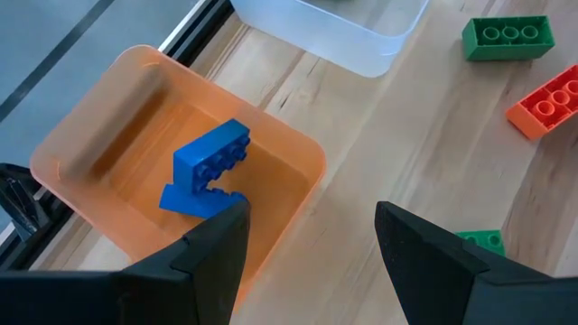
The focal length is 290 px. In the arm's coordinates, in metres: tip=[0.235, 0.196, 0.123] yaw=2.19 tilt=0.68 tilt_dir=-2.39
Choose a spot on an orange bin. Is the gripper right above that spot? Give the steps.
Orange bin: pixel (101, 162)
Going straight down, the gripper lands at: (321, 242)
Gap right in the image ≈ -0.196 m
Gap up in the image ≈ 0.068 m
Image right, in the arm's axes = (cos(yaw), sin(yaw)) = (cos(2.19), sin(2.19)) = (-0.580, 0.814)
Image up, in the arm's axes = (-sin(yaw), cos(yaw)) = (-0.814, -0.580)
Move = gap right * image right + gap up * image up = -0.196 * (-0.580, 0.814) + 0.068 * (-0.814, -0.580) = (0.058, -0.199) m
Goal = tip + move = (0.235, 0.196) + (0.058, -0.199) = (0.293, -0.003) m
Distance to move = sqrt(0.058^2 + (-0.199)^2) = 0.207 m
Lined up (within 0.02 m)? 0.207 >= 0.02, so no
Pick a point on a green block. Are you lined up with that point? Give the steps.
Green block: pixel (507, 37)
Going straight down, the gripper lands at: (321, 242)
Gap right in the image ≈ 0.167 m
Gap up in the image ≈ 0.170 m
Image right, in the arm's axes = (cos(yaw), sin(yaw)) = (cos(2.19), sin(2.19)) = (-0.580, 0.814)
Image up, in the arm's axes = (-sin(yaw), cos(yaw)) = (-0.814, -0.580)
Move = gap right * image right + gap up * image up = 0.167 * (-0.580, 0.814) + 0.170 * (-0.814, -0.580) = (-0.235, 0.037) m
Goal = tip + move = (0.235, 0.196) + (-0.235, 0.037) = (0.000, 0.233) m
Distance to move = sqrt((-0.235)^2 + 0.037^2) = 0.238 m
Lined up (within 0.02 m)? 0.238 >= 0.02, so no
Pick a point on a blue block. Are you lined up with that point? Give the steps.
Blue block: pixel (209, 156)
Going straight down, the gripper lands at: (321, 242)
Gap right in the image ≈ -0.077 m
Gap up in the image ≈ 0.055 m
Image right, in the arm's axes = (cos(yaw), sin(yaw)) = (cos(2.19), sin(2.19)) = (-0.580, 0.814)
Image up, in the arm's axes = (-sin(yaw), cos(yaw)) = (-0.814, -0.580)
Move = gap right * image right + gap up * image up = -0.077 * (-0.580, 0.814) + 0.055 * (-0.814, -0.580) = (0.000, -0.095) m
Goal = tip + move = (0.235, 0.196) + (0.000, -0.095) = (0.235, 0.101) m
Distance to move = sqrt(0.000^2 + (-0.095)^2) = 0.095 m
Lined up (within 0.02 m)? 0.095 >= 0.02, so no
